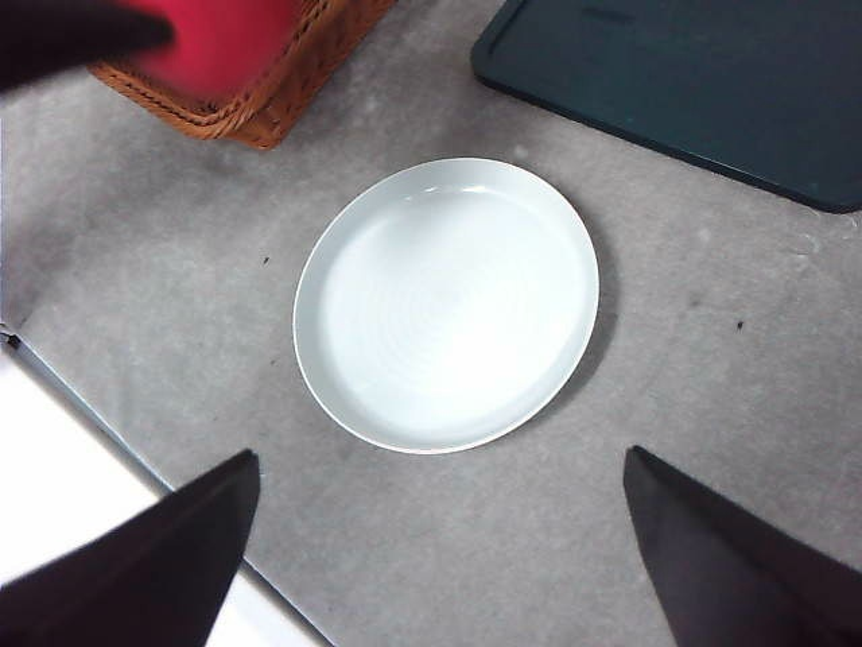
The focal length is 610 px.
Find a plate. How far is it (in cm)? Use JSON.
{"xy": [445, 305], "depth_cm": 36.8}
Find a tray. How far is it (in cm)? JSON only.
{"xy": [702, 82], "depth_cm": 36.9}
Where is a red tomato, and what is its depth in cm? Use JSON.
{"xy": [229, 42], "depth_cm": 23.9}
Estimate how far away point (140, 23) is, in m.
0.215
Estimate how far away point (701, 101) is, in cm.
36.4
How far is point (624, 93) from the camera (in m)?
0.382
